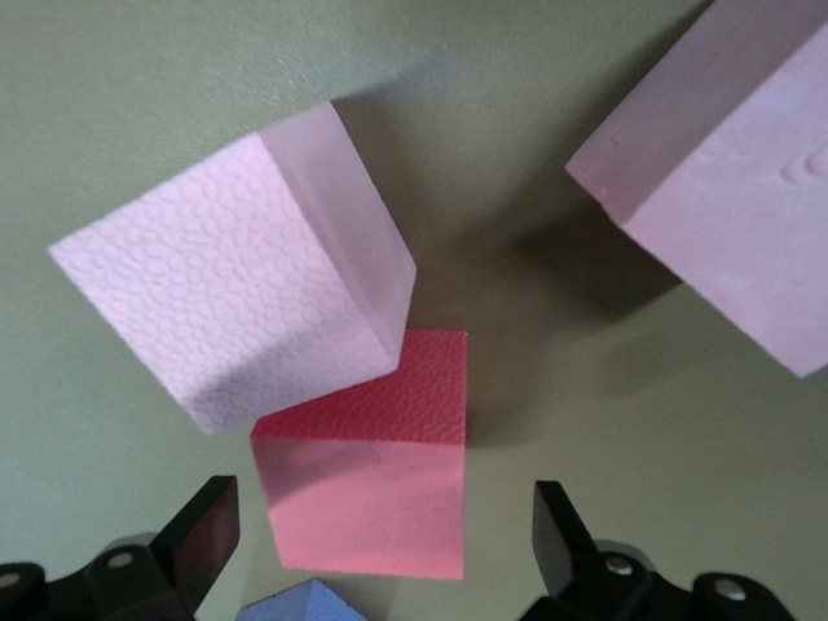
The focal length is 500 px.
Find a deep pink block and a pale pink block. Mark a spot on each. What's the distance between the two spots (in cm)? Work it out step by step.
Deep pink block: pixel (368, 479), depth ~ 14.2 cm
Pale pink block: pixel (233, 299), depth ~ 11.2 cm
Offset across the image ~ 5.7 cm
Depth offset = 14.2 - 11.2 = 3.0 cm
Straight-line distance = sqrt(offset across the image**2 + depth offset**2) = sqrt(5.7**2 + 3.0**2) = 6.4 cm
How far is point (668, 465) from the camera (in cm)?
20.6
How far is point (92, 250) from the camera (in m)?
0.109
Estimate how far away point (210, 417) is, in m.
0.130
